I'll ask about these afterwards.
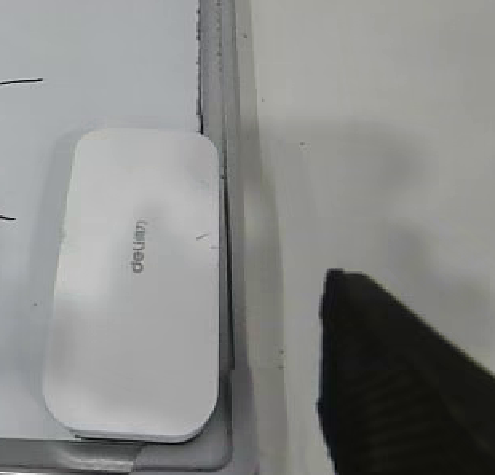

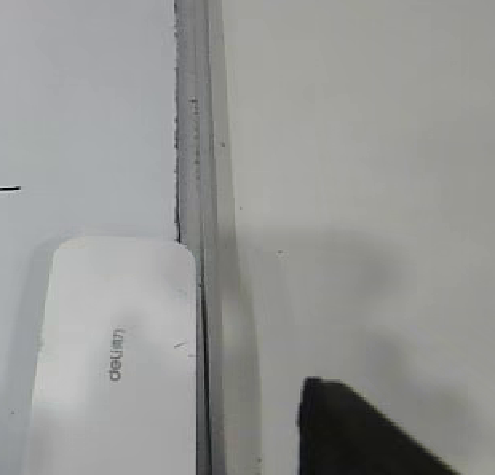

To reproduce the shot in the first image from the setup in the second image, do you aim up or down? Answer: Down.
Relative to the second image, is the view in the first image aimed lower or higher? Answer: Lower.
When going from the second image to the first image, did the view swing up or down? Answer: Down.
